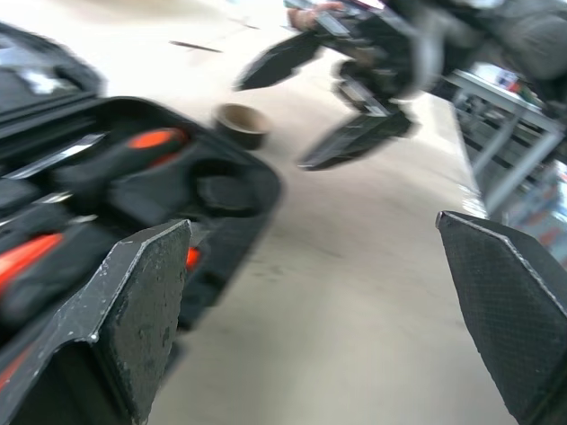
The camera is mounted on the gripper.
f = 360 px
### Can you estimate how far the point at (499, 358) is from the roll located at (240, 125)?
11.1 inches.

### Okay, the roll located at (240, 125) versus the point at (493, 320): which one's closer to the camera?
The point at (493, 320).

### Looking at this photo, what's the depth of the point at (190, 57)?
15.9 inches.

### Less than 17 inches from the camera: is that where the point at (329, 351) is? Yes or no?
Yes.

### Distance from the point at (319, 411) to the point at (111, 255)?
5.0 inches.

